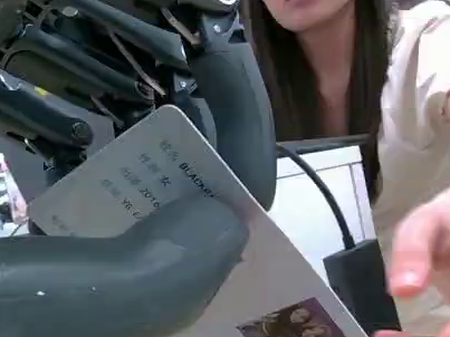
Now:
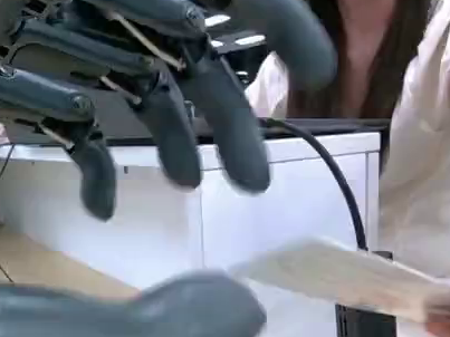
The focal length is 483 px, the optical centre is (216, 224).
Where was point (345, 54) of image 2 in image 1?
[318, 90]
